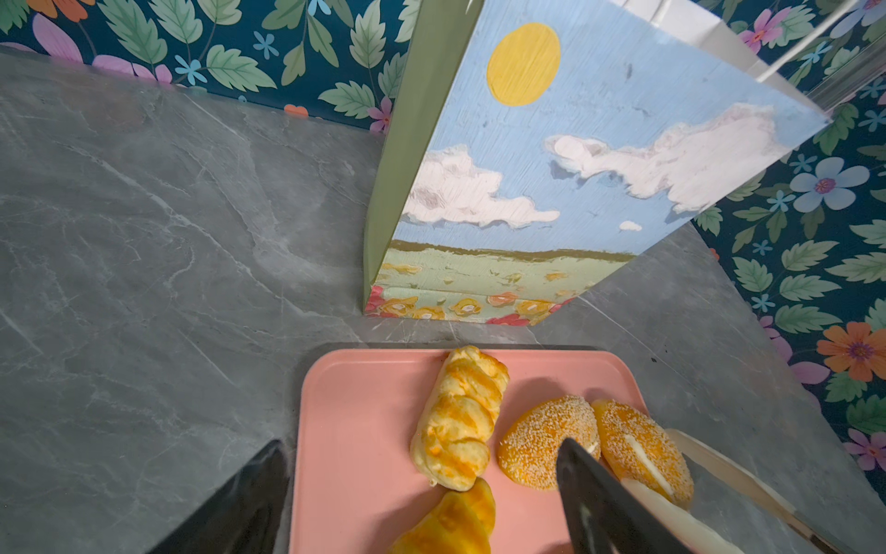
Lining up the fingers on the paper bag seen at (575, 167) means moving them 9 centimetres to the right and 6 centimetres up.
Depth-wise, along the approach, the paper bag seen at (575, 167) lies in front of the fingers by 12 centimetres.
